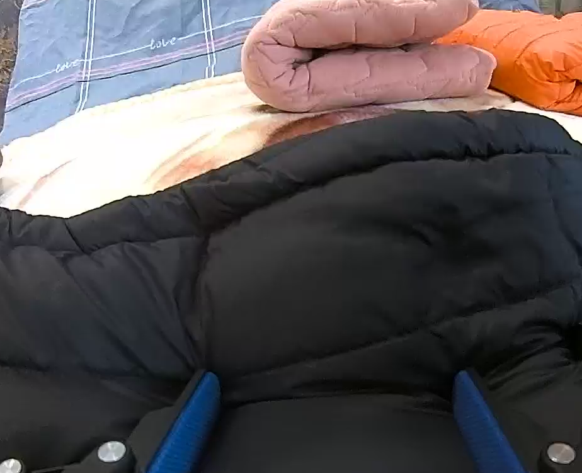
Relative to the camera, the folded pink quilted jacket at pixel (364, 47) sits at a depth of 12 in.
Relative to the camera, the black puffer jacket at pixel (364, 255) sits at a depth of 4 in.
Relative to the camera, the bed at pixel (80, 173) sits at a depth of 12 in.
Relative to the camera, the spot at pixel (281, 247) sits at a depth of 5 in.
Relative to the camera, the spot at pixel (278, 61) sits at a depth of 11 in.
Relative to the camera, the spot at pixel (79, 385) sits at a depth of 4 in.
